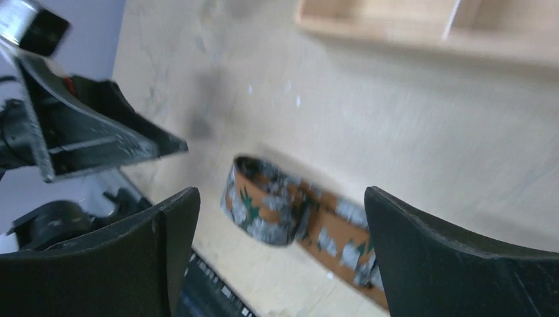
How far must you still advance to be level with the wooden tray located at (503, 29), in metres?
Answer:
Approximately 0.095 metres
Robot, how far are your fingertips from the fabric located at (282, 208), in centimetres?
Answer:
Approximately 8.7 centimetres
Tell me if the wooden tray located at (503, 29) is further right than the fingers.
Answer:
Yes
